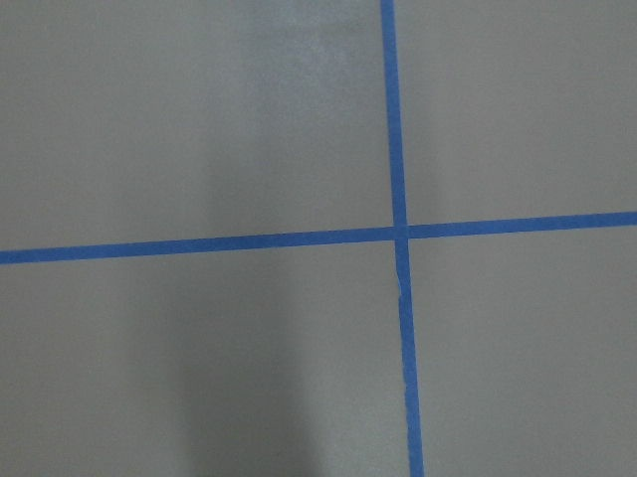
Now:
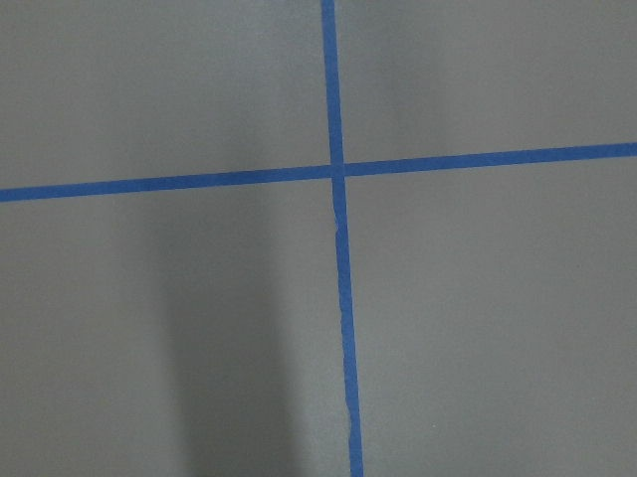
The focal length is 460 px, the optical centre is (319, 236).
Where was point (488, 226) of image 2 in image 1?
[559, 292]
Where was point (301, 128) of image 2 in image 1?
[362, 189]
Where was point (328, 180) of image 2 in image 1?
[391, 242]
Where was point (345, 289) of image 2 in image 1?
[409, 358]
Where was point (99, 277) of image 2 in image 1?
[145, 343]
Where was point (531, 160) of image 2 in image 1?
[602, 224]
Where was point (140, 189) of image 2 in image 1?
[193, 249]
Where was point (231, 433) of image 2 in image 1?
out of view
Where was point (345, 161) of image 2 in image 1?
[409, 223]
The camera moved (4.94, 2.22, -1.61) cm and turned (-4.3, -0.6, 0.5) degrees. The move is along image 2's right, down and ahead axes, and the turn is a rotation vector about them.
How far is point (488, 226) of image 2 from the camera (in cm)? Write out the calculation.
In image 1: (559, 292)
Lens distortion: small
Corrected for the turn = (559, 292) rotated by (4.3, 0.6, -0.5) degrees = (564, 255)
Shift in x = 564 - 488 = 76 px
Pixels from centre = 564 - 319 = 245 px
Depth = (focal length · move right - pixels from centre · move ahead) / shift = (460 · 4.94 - 245 · (-1.61)) / 76 = (2272.4 - (-394.45)) / 76 = 2666.85 / 76 = 35.1 cm
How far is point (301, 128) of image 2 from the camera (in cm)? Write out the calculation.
In image 1: (362, 189)
Lens distortion: small
Corrected for the turn = (362, 189) rotated by (4.3, 0.6, -0.5) degrees = (367, 153)
Shift in x = 367 - 301 = 66 px
Pixels from centre = 367 - 319 = 48 px
Depth = (focal length · move right - pixels from centre · move ahead) / shift = (460 · 4.94 - 48 · (-1.61)) / 66 = (2272.4 - (-77.28)) / 66 = 2349.68 / 66 = 35.6 cm
